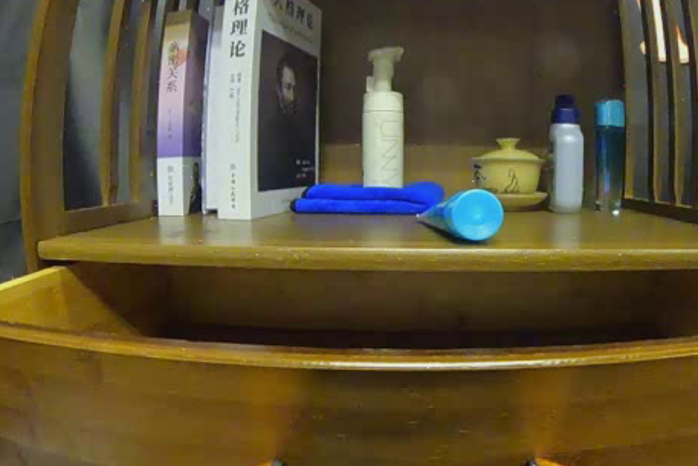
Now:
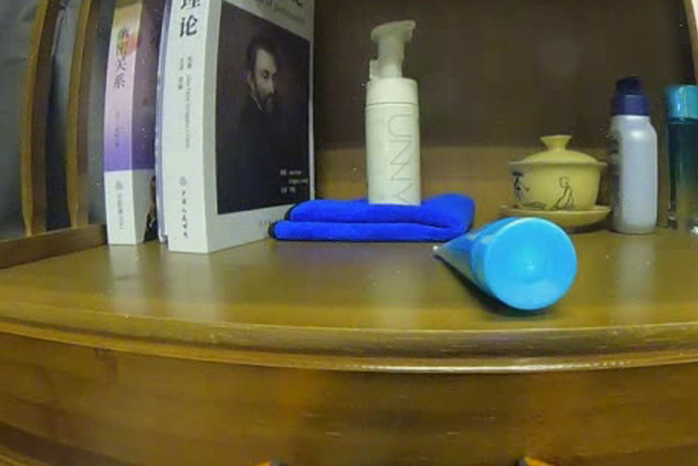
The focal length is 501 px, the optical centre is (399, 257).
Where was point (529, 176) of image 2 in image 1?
[486, 168]
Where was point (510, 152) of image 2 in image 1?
[473, 149]
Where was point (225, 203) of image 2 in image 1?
[262, 184]
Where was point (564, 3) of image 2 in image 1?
[522, 28]
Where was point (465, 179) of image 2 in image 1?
[437, 169]
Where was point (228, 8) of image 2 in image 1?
[266, 35]
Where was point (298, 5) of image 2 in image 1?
[310, 28]
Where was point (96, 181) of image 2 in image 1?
[151, 165]
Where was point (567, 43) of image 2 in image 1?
[522, 61]
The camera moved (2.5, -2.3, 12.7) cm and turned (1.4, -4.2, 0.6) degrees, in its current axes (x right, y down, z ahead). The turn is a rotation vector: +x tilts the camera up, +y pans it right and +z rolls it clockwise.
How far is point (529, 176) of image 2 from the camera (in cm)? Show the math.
Same point in image 1: (486, 168)
Lens distortion: too large to triangulate
Estimated depth ≈ 36.9 cm
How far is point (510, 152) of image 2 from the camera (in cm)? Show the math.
Same point in image 1: (473, 149)
Lens distortion: too large to triangulate
Estimated depth ≈ 48.9 cm
